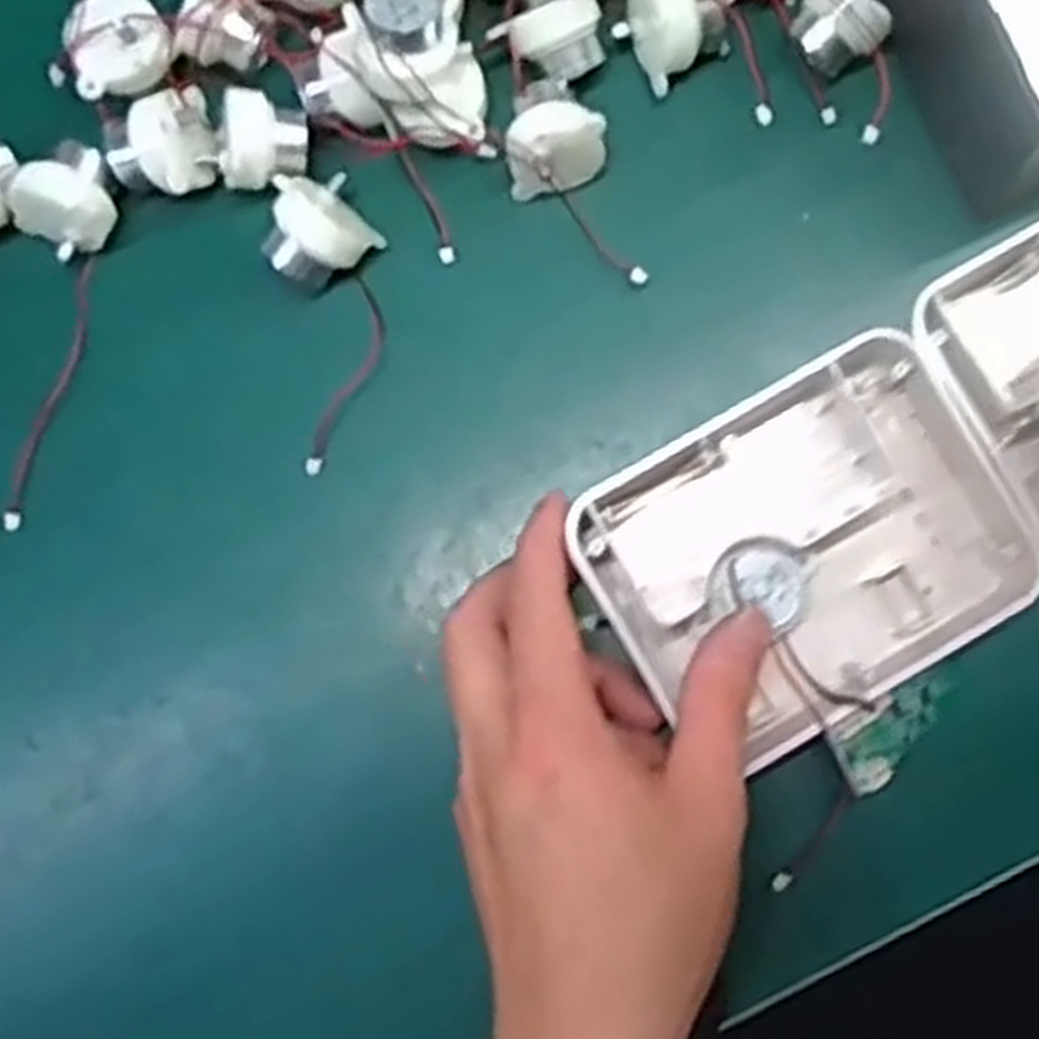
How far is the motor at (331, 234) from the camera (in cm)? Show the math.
Endpoints: (276, 178), (363, 264)
Real span: about 4.1 cm
Span in pixels = sqrt((363 - 276)^2 + (264 - 178)^2) = 122 px
Focal length: about 1240 px
Distance = focal length * real span / span in pixels = 1240 * 4.1 / 122 = 41.7 cm
